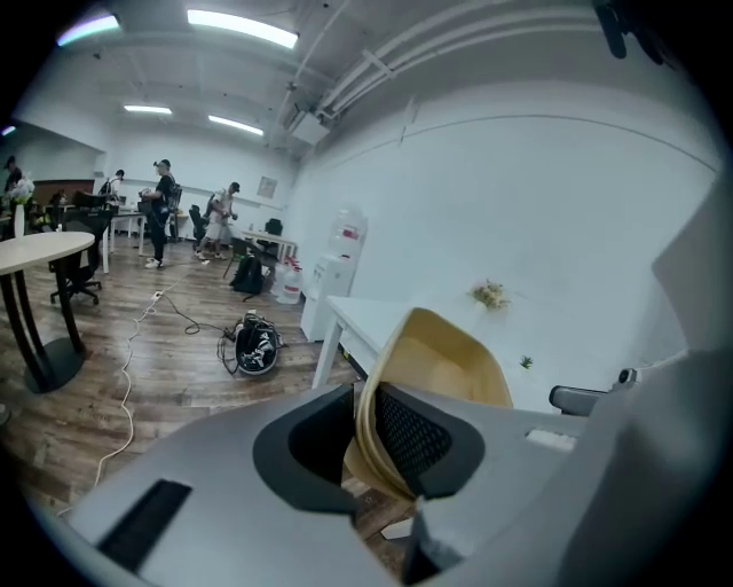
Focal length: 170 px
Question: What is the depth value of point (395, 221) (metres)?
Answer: ~1.293 metres

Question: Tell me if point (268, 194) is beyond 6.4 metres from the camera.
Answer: nope

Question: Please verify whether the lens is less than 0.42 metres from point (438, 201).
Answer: nope

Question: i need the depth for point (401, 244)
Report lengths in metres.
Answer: ~1.235 metres

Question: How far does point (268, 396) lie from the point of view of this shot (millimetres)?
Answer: ~941 millimetres

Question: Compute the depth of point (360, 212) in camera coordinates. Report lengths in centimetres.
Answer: ~152.0 centimetres

